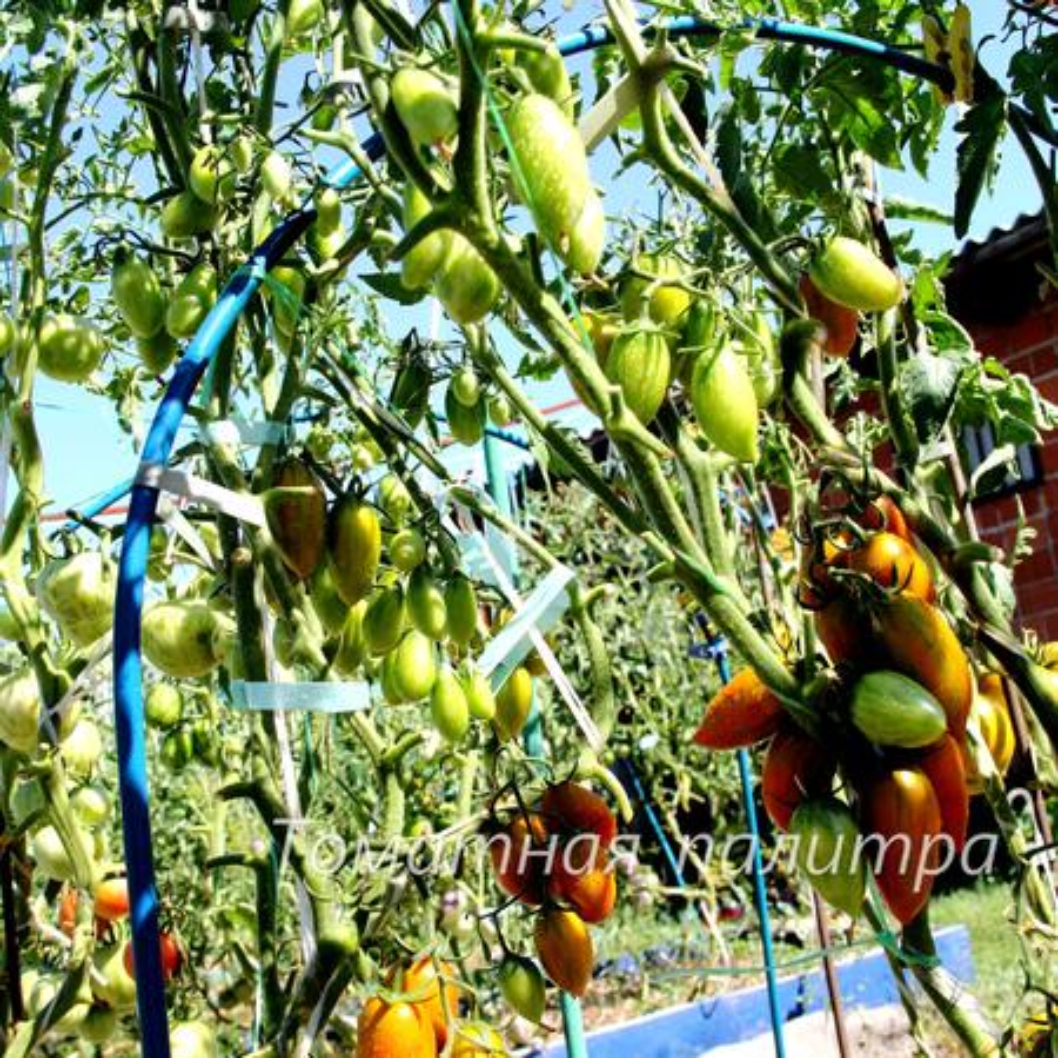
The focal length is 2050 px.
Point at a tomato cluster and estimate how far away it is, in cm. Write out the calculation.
Position in the image: (873, 722)
Edge pixels: (854, 911), (882, 497)
Size in the image = sqrt((882 - 854)^2 + (911 - 497)^2) = 415 px
True size ≈ 19.2 cm
Distance from the camera = focal length * true size / size in the image = 2050 * 19.2 / 415 = 94.8 cm
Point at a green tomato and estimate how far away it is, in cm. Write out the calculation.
Position in the image: (548, 168)
Edge pixels: (532, 95), (567, 252)
Size in the image = sqrt((567 - 532)^2 + (252 - 95)^2) = 161 px
True size ≈ 6.7 cm
Distance from the camera = focal length * true size / size in the image = 2050 * 6.7 / 161 = 85.3 cm
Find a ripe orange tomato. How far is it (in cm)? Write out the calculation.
Position in the image: (565, 948)
Edge pixels: (551, 908), (579, 995)
Size in the image = sqrt((579 - 551)^2 + (995 - 908)^2) = 91 px
True size ≈ 5.2 cm
Distance from the camera = focal length * true size / size in the image = 2050 * 5.2 / 91 = 117.1 cm
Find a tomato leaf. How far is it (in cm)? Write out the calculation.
Position in the image: (979, 146)
Edge pixels: (960, 236), (990, 78)
Size in the image = sqrt((990 - 960)^2 + (236 - 78)^2) = 161 px
True size ≈ 8.4 cm
Distance from the camera = focal length * true size / size in the image = 2050 * 8.4 / 161 = 107.0 cm
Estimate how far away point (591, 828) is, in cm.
115.4
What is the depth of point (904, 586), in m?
0.97
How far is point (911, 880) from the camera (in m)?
0.94
